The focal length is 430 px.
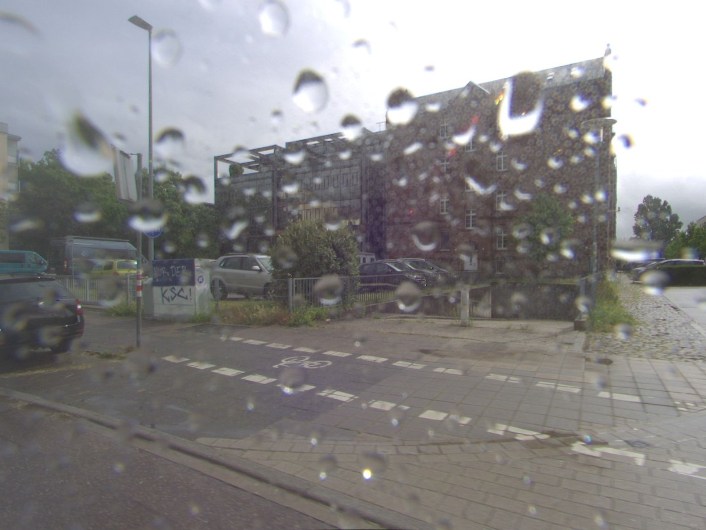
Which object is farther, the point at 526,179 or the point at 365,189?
the point at 365,189

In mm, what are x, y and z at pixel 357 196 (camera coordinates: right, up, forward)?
(520, 7901, 52105)

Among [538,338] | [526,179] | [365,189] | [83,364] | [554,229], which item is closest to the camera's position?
[83,364]

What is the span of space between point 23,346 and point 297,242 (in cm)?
687

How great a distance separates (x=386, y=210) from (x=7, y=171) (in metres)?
40.3

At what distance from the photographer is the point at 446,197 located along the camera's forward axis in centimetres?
4669

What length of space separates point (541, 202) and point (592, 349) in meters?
29.8

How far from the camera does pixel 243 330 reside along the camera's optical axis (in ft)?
32.2

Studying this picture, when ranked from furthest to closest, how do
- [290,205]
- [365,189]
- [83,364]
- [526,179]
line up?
[290,205] > [365,189] > [526,179] > [83,364]

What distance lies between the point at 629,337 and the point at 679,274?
24.7m

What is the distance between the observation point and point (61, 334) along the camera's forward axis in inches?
291

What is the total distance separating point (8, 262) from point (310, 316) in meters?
28.3

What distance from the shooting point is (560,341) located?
335 inches

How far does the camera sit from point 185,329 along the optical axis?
11.6 meters

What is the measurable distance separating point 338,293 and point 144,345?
19.6 ft

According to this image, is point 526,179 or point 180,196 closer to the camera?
point 526,179

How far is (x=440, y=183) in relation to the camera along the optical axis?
153 ft

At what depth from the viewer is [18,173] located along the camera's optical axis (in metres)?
47.7

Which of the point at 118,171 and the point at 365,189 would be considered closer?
the point at 118,171

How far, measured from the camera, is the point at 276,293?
500 inches

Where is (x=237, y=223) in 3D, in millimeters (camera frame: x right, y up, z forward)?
(-16756, 5735, 63376)

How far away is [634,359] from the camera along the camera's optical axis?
22.5 ft

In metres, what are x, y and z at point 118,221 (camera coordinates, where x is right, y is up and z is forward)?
(-28.91, 5.08, 54.08)
